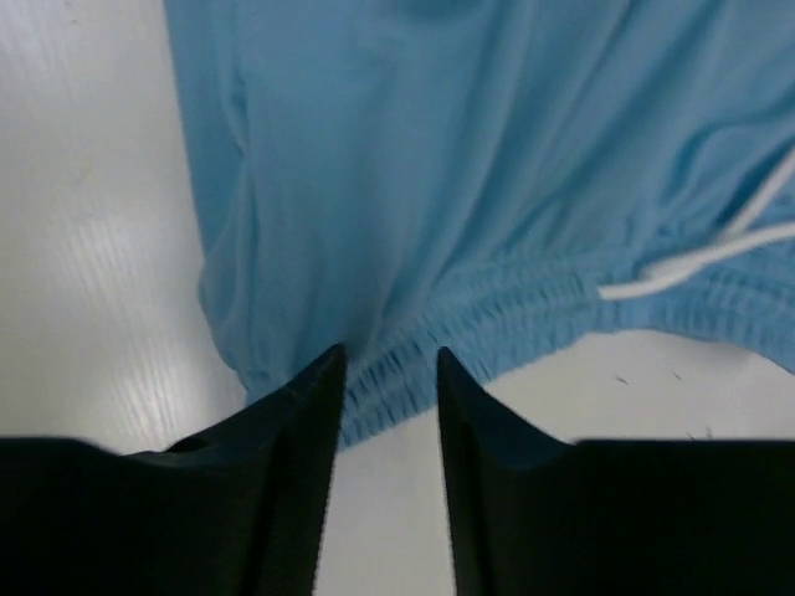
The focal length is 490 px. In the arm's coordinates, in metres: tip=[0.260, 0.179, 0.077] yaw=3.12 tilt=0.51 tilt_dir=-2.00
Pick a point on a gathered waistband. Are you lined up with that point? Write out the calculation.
Gathered waistband: at (497, 318)
Spot straight below the gripper: (374, 313)
Offset right in the picture ≈ 0.050 m
Offset up in the picture ≈ -0.008 m
Picture right, in the arm's axes = (cos(yaw), sin(yaw)) = (cos(3.12), sin(3.12)) = (-1.000, 0.022)
Picture up, in the arm's axes = (-sin(yaw), cos(yaw)) = (-0.022, -1.000)
Move = offset right · picture right + offset up · picture up = 0.050 · (-1.000, 0.022) + (-0.008) · (-0.022, -1.000) = (-0.050, 0.009) m
Target = tip + move = (0.260, 0.179) + (-0.050, 0.009) = (0.210, 0.188) m
Length of the move = √((-0.050)² + 0.009²) = 0.051 m
Lined up (within 0.02 m)? 0.051 ≥ 0.02, so no
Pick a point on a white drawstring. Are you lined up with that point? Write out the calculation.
White drawstring: at (696, 255)
Spot straight below the gripper: (374, 313)
Offset right in the picture ≈ 0.146 m
Offset up in the picture ≈ 0.009 m
Picture right, in the arm's axes = (cos(yaw), sin(yaw)) = (cos(3.12), sin(3.12)) = (-1.000, 0.022)
Picture up, in the arm's axes = (-sin(yaw), cos(yaw)) = (-0.022, -1.000)
Move = offset right · picture right + offset up · picture up = 0.146 · (-1.000, 0.022) + 0.009 · (-0.022, -1.000) = (-0.146, -0.006) m
Target = tip + move = (0.260, 0.179) + (-0.146, -0.006) = (0.114, 0.173) m
Length of the move = √((-0.146)² + (-0.006)²) = 0.146 m
Lined up (within 0.02 m)? 0.146 ≥ 0.02, so no
